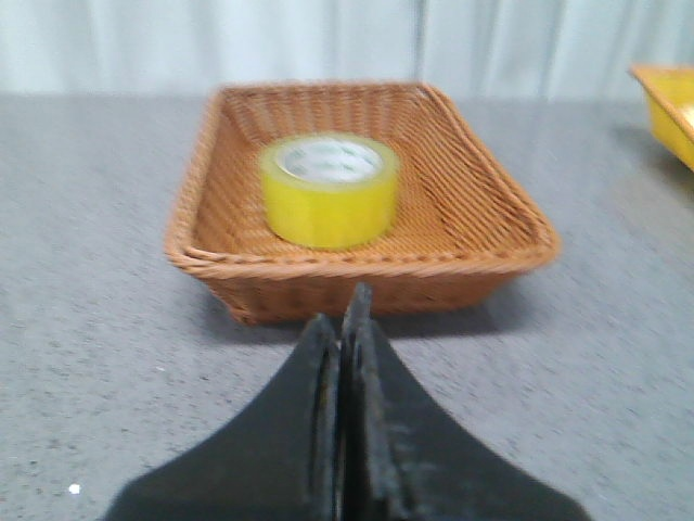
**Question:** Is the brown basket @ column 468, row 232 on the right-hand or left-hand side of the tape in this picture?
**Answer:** right

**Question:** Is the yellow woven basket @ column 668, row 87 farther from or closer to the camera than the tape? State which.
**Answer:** farther

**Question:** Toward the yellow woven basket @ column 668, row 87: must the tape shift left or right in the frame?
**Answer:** right

